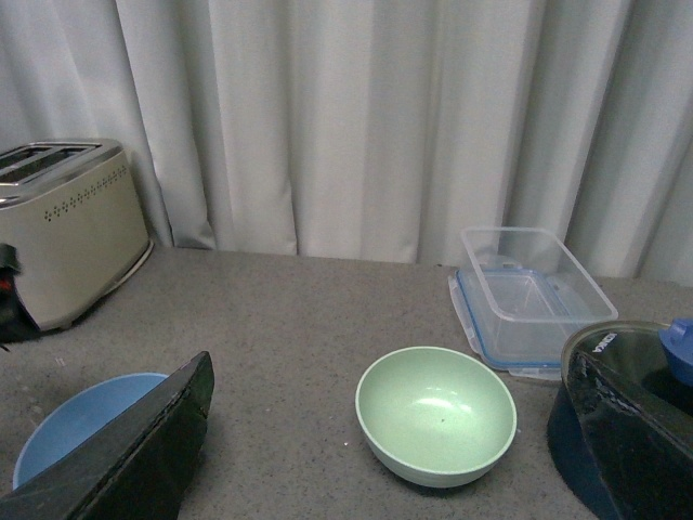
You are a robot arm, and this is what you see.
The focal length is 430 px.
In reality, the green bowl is 13.4cm wide.
